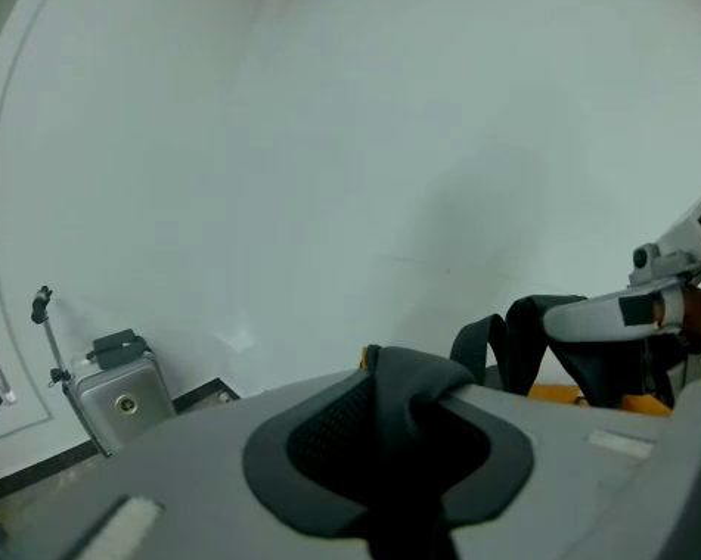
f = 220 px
Prompt: What is the depth value of the point at (388, 289) in centimeters? A rough figure will do. Don't use digits.
Response: Sixty-seven centimetres.

Prompt: If I'm looking through this camera, how far away is the point at (558, 329) in centimeters? A rough figure will do. Don't use digits.
Response: Eleven centimetres.

Prompt: Can you tell me which is farther away, the point at (589, 227) or the point at (316, 103)?
Response: The point at (316, 103).

Prompt: What is the distance between the camera and the point at (563, 288) in centimeters? A rough figure will do. Don't use digits.
Response: Forty-one centimetres.

Prompt: Has the point at (378, 162) got more than 120 centimetres of space between it and the camera? Yes or no?
Response: No.

Prompt: please estimate depth for the point at (306, 363)
In centimeters, please. A rough figure will do. Don't use digits.
Response: Ninety-five centimetres.

Prompt: Measure the straight-line distance from the point at (316, 103) to the point at (563, 288). In centimeters, please. A rough figure will do. Don't use digits.
Response: Ninety-eight centimetres.

